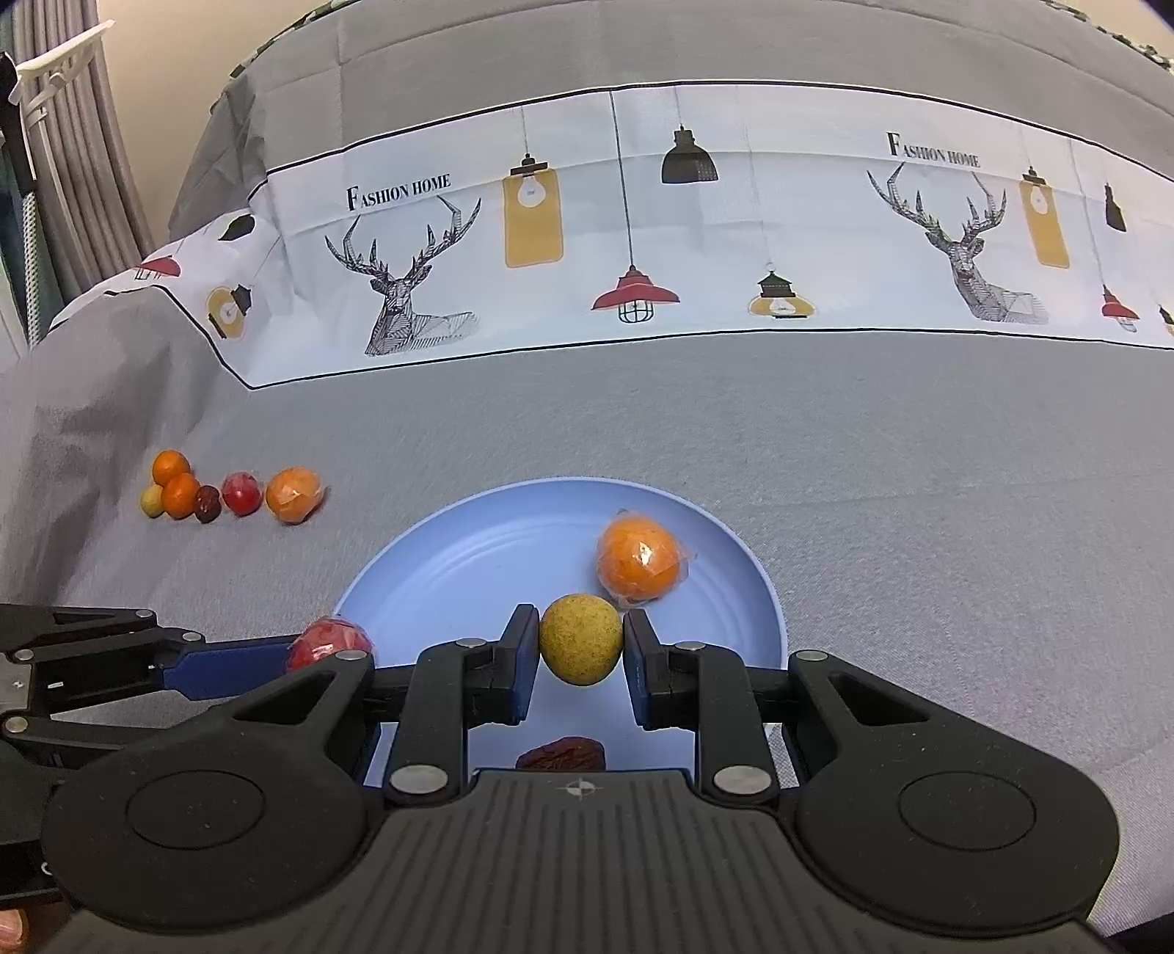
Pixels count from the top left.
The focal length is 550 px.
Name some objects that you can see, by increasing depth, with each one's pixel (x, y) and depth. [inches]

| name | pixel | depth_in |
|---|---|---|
| dark brown date | [568, 754] | 7.1 |
| orange fruit | [638, 560] | 9.2 |
| blue plate | [463, 570] | 11.1 |
| orange fruit | [293, 494] | 12.8 |
| dark brown date | [208, 507] | 13.7 |
| orange fruit | [179, 497] | 13.8 |
| orange fruit | [168, 464] | 14.9 |

